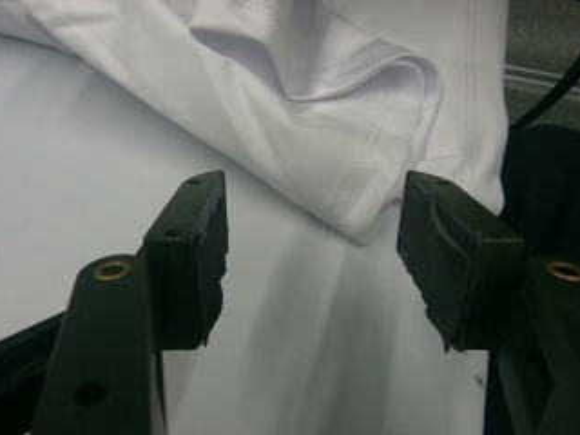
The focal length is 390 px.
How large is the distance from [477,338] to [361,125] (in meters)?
0.095

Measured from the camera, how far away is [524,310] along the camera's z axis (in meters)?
0.070

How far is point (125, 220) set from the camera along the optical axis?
0.463 feet

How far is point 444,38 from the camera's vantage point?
7.00 inches

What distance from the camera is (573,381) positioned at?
5.2 cm

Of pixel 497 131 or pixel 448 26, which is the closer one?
pixel 497 131

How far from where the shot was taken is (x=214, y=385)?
113mm

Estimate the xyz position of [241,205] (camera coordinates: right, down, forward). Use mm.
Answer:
(-17, -4, 142)

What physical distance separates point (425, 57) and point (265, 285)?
0.120 m

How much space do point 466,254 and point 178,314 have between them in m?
0.054

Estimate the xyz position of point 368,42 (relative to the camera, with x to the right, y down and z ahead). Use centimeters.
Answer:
(3.4, -7.6, 17.0)

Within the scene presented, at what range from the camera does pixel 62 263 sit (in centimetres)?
13.4

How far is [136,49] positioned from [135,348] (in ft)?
0.440

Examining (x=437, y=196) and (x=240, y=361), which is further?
(x=240, y=361)

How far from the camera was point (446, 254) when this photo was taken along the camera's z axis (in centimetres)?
8.0

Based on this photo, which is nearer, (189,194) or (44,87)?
(189,194)

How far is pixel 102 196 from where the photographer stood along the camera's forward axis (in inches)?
5.78

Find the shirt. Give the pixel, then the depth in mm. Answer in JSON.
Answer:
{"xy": [356, 118], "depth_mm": 152}
